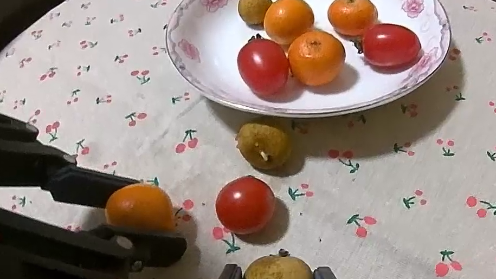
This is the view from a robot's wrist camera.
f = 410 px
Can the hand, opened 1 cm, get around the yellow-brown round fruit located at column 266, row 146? Nope.
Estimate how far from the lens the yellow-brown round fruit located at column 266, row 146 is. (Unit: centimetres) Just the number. 21.0
